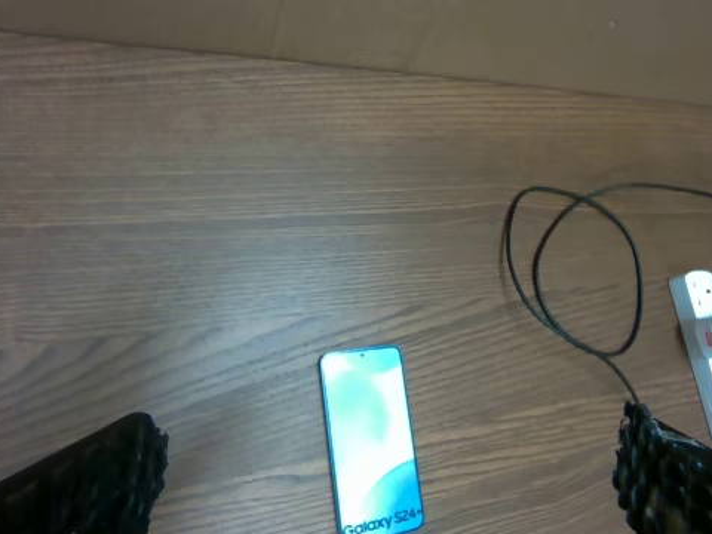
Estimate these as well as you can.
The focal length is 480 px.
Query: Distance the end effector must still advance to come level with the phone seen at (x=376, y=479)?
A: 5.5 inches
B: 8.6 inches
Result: B
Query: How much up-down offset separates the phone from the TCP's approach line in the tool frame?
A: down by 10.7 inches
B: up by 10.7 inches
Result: A
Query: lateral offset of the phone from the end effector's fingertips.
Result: Left by 0.7 inches
